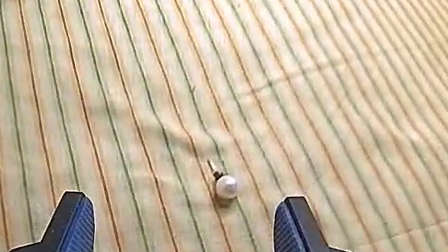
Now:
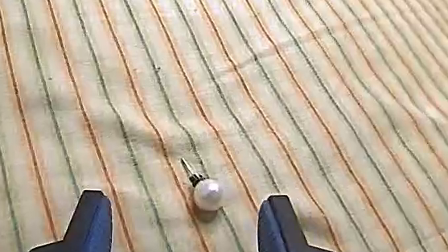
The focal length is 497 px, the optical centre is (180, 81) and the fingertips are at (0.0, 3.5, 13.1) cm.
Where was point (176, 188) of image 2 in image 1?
[203, 181]
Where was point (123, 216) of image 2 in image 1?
[163, 199]
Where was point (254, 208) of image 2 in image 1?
[263, 201]
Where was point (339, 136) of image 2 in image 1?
[332, 150]
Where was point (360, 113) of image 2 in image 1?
[351, 132]
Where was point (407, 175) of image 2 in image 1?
[385, 184]
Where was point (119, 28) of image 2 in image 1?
[163, 54]
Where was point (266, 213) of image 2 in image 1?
[283, 212]
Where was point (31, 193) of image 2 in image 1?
[94, 180]
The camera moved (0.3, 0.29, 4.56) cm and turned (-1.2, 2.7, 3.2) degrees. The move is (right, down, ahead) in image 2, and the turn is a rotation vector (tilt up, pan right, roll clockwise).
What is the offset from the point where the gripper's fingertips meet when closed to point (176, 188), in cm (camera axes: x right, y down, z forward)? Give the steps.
Match in image 1: (203, 181)
Lens distortion: small
Corrected for the turn = (203, 181) rotated by (1.2, -2.7, -3.2) degrees = (185, 169)
Shift in y = 169 - 188 = -19 px
Pixels from centre = 169 - 81 = 88 px
Depth = (focal length * move down - pixels from centre * move ahead) / shift = (497 * 0.29 - 88 * 4.56) / (-19) = (144.13 - 401.28) / (-19) = -257.15 / (-19) = 13.5 cm
Right of the camera = (x - centre x) * depth / focal length = (176 - 180) * 13.5 / 497 = -0.1 cm
Down from the camera = (y - centre y) * depth / focal length = (188 - 81) * 13.5 / 497 = 2.9 cm
Offset = (right, down, depth) - fingertips = (-0.1, 2.9, 13.5) - (0.0, 3.5, 13.1) = (-0.1, -0.6, 0.4) cm
Between the fingers? maybe
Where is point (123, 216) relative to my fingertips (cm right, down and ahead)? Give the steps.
Match in image 1: (163, 199)
Lens distortion: small
Corrected for the turn = (163, 199) rotated by (1.2, -2.7, -3.2) degrees = (146, 190)
Shift in y = 190 - 216 = -26 px
Pixels from centre = 190 - 81 = 109 px
Depth = (focal length * move down - pixels from centre * move ahead) / shift = (497 * 0.29 - 109 * 4.56) / (-26) = (144.13 - 497.04) / (-26) = -352.91 / (-26) = 13.6 cm
Right of the camera = (x - centre x) * depth / focal length = (123 - 180) * 13.6 / 497 = -1.6 cm
Down from the camera = (y - centre y) * depth / focal length = (216 - 81) * 13.6 / 497 = 3.7 cm
Offset = (right, down, depth) - fingertips = (-1.6, 3.7, 13.6) - (0.0, 3.5, 13.1) = (-1.6, 0.2, 0.5) cm
Between the fingers? yes
